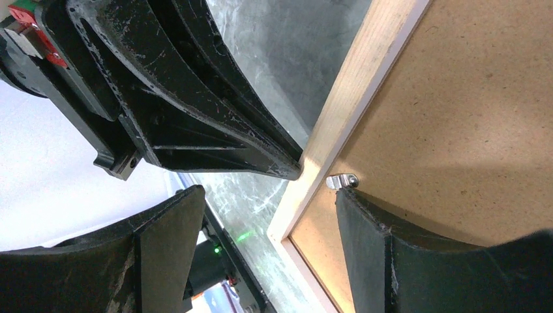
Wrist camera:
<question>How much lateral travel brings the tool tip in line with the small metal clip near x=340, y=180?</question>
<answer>To line the gripper up with the small metal clip near x=340, y=180, it needs to move 3.6 cm to the right.</answer>
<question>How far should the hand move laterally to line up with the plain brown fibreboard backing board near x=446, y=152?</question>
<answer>Measured sideways from the fingers, the position of the plain brown fibreboard backing board near x=446, y=152 is 6.4 cm to the right.</answer>
